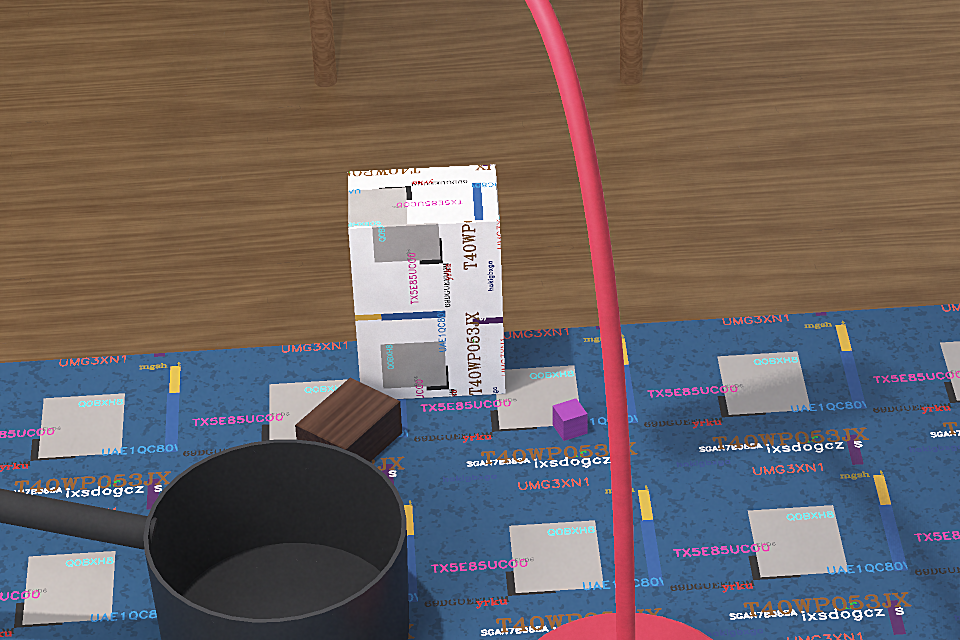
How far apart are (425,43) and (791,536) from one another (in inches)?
66.66

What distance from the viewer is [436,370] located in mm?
1995

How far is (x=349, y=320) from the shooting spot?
306.0cm

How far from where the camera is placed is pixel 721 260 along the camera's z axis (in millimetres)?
3123

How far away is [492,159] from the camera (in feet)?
10.780

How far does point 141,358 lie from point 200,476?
0.818 feet

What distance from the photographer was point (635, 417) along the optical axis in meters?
1.988

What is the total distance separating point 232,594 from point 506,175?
4.798 ft

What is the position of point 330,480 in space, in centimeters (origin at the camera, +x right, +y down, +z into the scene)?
(-10.1, 10.8, 184.9)

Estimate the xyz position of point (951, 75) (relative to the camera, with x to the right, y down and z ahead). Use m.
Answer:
(0.582, -0.302, 3.392)

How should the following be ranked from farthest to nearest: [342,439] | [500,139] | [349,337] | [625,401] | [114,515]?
[500,139]
[349,337]
[342,439]
[114,515]
[625,401]

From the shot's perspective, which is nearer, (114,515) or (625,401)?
(625,401)

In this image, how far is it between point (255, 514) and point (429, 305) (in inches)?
7.98

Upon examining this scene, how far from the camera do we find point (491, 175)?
195.0 cm

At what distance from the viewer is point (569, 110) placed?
1550 mm

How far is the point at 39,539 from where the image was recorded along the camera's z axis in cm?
190.9

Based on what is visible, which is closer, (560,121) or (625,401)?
(625,401)
